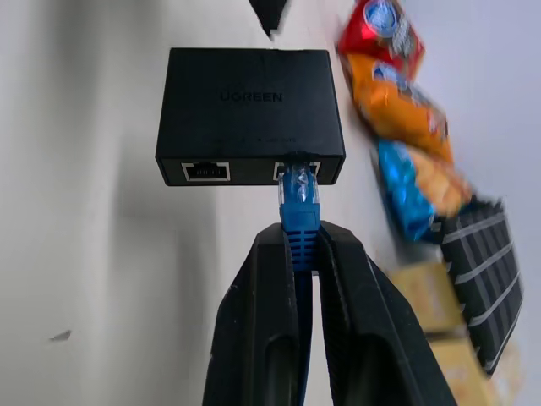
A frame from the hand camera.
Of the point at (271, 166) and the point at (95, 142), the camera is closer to the point at (271, 166).
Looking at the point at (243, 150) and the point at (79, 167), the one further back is the point at (79, 167).
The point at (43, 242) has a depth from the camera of 12.4 cm.
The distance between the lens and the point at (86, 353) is 12.2 cm.
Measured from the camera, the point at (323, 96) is 11.1 cm away.
